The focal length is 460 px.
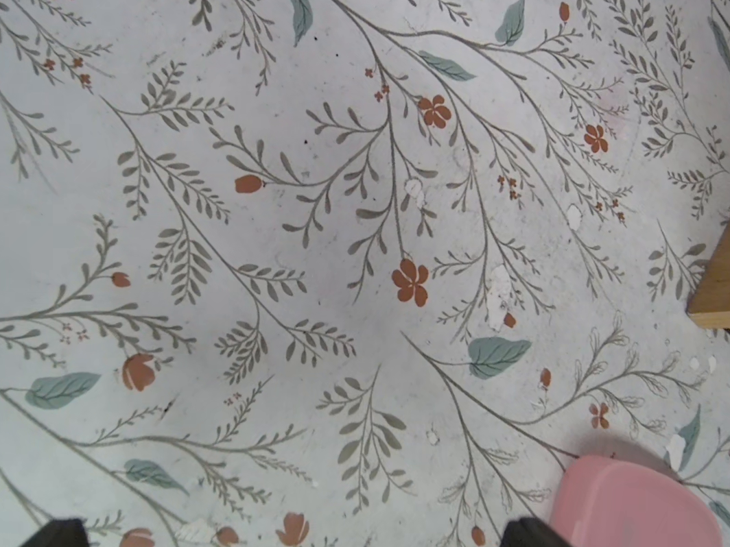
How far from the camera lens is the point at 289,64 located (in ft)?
0.63

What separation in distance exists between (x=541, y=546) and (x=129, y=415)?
133mm

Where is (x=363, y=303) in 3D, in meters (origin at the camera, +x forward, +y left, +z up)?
(0.191, 0.002, -0.012)

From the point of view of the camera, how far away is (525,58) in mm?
237

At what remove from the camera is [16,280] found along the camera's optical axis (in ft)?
0.48

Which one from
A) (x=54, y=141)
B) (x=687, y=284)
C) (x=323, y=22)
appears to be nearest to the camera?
(x=54, y=141)

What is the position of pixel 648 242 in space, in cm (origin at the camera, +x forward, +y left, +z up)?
(24.9, -13.8, 1.4)

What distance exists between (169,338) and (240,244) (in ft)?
0.14

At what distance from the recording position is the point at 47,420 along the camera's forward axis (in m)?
0.14

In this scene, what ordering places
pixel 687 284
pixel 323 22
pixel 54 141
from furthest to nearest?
1. pixel 687 284
2. pixel 323 22
3. pixel 54 141

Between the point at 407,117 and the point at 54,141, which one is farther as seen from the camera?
the point at 407,117

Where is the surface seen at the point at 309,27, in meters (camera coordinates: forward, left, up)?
(0.198, 0.026, 0.099)

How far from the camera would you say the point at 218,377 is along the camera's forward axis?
0.17 metres

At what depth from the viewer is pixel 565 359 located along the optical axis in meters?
0.22

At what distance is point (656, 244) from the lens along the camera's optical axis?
9.86 inches

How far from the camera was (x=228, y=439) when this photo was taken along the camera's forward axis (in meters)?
0.17

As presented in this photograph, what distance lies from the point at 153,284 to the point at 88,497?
72 millimetres

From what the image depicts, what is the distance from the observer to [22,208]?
0.15 metres

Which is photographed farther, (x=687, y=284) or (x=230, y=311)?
(x=687, y=284)

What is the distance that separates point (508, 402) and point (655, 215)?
4.85 inches

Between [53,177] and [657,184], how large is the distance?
0.28 meters

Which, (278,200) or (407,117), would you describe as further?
(407,117)

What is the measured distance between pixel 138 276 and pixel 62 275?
2.6 centimetres
